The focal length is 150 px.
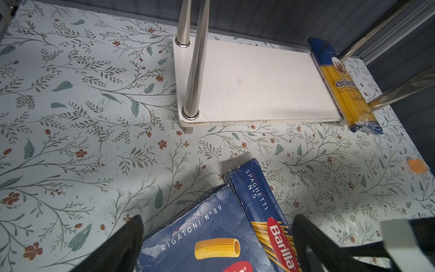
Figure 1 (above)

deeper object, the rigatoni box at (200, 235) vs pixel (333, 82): pixel (333, 82)
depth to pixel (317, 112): 353 mm
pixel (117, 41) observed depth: 354 mm
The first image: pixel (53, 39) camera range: 314 mm
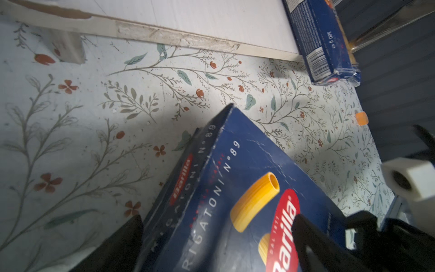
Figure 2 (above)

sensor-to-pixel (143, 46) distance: 176 mm
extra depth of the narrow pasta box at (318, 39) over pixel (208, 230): 119 mm
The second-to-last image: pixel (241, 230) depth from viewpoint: 213 mm
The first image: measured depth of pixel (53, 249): 205 mm
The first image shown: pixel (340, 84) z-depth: 376 mm
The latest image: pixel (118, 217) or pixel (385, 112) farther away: pixel (385, 112)
